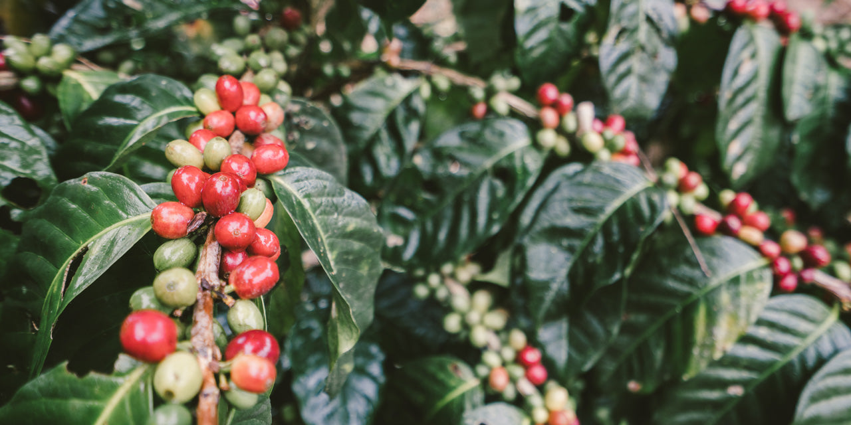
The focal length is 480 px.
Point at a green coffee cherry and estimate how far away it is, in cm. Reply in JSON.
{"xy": [178, 377], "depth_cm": 11.7}
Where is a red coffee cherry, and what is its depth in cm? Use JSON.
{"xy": [148, 335], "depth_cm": 11.8}
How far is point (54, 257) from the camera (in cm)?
16.6
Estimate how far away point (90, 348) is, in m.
0.17
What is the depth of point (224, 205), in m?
0.15
